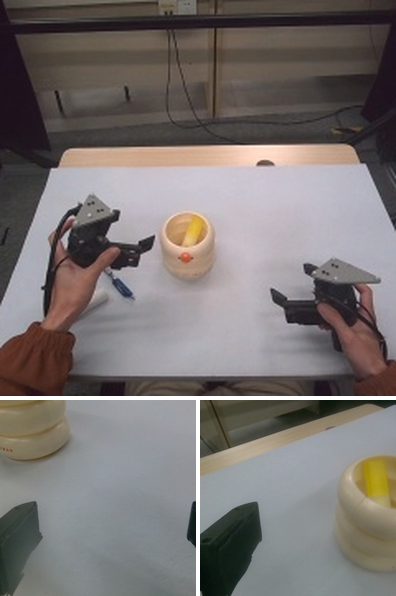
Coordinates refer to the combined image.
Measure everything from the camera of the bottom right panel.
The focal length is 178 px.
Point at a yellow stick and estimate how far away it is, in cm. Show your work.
Pixel: (375, 481)
Edges: (365, 484), (388, 482)
Size in pixels = √((388 - 365)² + (484 - 482)²) = 23 px
Real size ≈ 2.6 cm
Distance from the camera = focal length · real size / size in pixels = 178 · 2.6 / 23 = 20.1 cm
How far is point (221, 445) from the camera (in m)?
1.412
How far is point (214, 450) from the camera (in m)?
1.576
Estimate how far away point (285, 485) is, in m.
0.298
